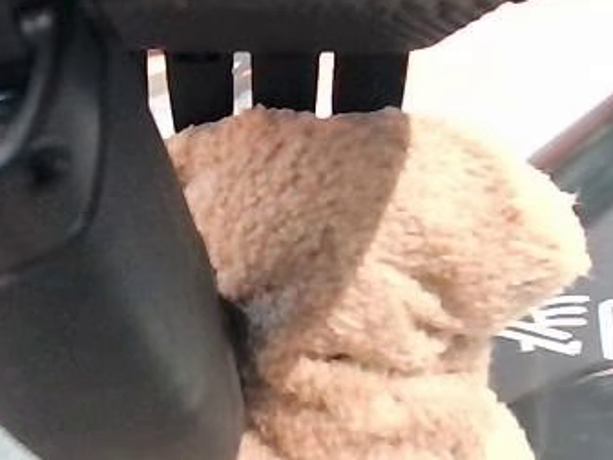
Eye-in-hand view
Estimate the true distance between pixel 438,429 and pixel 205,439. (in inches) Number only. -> 1.5
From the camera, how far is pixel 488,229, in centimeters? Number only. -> 8.6
